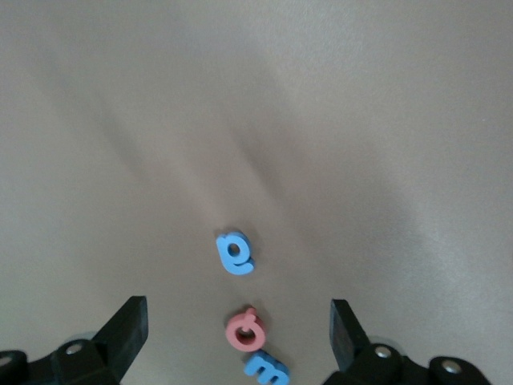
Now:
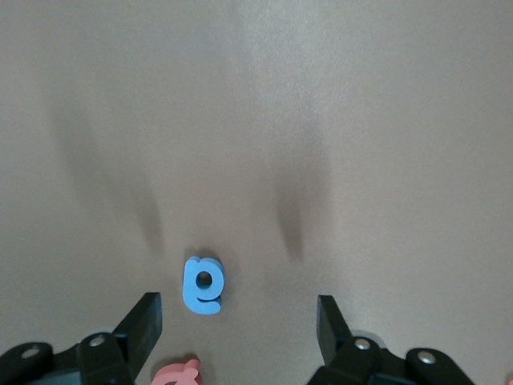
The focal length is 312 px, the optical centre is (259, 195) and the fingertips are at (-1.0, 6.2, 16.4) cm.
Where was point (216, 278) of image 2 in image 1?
[242, 247]
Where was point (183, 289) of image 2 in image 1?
[221, 260]
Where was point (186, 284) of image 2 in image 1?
[221, 256]
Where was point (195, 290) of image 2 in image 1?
[229, 258]
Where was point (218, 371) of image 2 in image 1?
[271, 312]
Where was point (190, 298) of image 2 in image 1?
[228, 265]
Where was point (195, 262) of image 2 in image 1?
[222, 238]
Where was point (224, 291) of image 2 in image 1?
[253, 253]
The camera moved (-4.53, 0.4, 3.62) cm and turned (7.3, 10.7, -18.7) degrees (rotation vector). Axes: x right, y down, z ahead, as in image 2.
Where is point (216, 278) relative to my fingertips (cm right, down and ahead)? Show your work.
Match in image 1: (242, 247)
Lens distortion: small
Without the rotation = (242, 247) rotated by (-7.3, -10.7, 18.7) degrees = (158, 272)
Parallax in x = 158 - 216 = -58 px
Pixels from centre = 158 - 259 = -101 px
Depth = (focal length * move right - pixels from centre * move ahead) / parallax = (312 * (-4.53) - (-101) * 3.62) / (-58) = (-1413.36 - (-365.62)) / (-58) = -1047.74 / (-58) = 18.1 cm
Right of the camera = (x - centre x) * depth / focal length = (216 - 259) * 18.1 / 312 = -2.5 cm
Down from the camera = (y - centre y) * depth / focal length = (278 - 195) * 18.1 / 312 = 4.8 cm
From the fingertips = (right, down, depth) - fingertips = (-2.5, 4.8, 18.1) - (-1.0, 6.2, 16.4) = (-1.5, -1.4, 1.7) cm
Between the fingers? no
